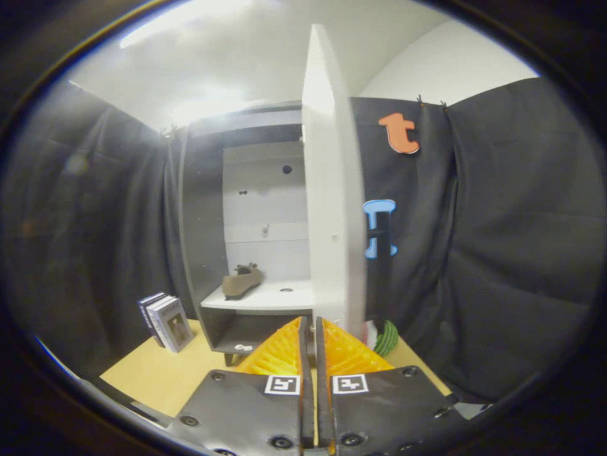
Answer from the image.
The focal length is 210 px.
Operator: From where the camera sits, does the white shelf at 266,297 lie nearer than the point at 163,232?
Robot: Yes.
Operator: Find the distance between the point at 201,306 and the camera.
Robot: 50.9 cm.
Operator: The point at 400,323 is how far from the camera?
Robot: 85.5 cm.
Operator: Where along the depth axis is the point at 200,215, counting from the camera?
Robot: 57.2 cm.
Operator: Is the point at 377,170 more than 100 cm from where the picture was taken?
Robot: No.
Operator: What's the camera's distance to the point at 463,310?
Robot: 65.5 cm.
